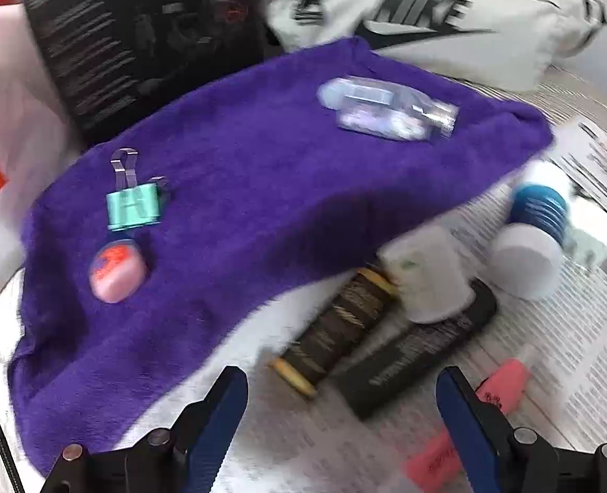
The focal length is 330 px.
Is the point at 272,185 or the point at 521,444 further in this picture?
the point at 272,185

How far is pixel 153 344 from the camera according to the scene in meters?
0.12

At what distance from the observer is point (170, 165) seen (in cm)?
24.3

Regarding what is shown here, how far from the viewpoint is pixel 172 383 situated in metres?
0.13

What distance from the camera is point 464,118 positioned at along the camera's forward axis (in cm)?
19.3

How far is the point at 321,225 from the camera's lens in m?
0.14

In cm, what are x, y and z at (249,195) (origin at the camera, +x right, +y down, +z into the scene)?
(-3.4, -3.2, 19.8)

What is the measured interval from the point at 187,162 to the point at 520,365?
253 millimetres

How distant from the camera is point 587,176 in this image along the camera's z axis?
0.17m

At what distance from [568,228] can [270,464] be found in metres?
0.18

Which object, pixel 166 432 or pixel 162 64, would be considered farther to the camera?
pixel 162 64

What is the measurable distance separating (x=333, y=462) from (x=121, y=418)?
0.10 meters

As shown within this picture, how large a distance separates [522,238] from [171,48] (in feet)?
1.05

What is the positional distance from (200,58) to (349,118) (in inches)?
6.97

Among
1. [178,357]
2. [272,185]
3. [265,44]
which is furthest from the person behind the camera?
[265,44]

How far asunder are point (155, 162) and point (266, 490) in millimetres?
249

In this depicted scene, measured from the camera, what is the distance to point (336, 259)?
147mm

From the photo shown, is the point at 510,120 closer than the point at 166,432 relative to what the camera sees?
No

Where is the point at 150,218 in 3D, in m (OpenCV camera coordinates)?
(-0.102, -0.021, 0.198)

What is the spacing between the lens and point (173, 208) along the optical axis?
8.15 inches

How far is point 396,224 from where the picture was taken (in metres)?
0.15

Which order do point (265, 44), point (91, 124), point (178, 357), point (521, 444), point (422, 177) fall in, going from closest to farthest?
point (521, 444), point (178, 357), point (422, 177), point (91, 124), point (265, 44)

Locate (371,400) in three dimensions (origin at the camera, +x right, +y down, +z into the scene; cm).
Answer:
(2.4, 5.6, 10.6)
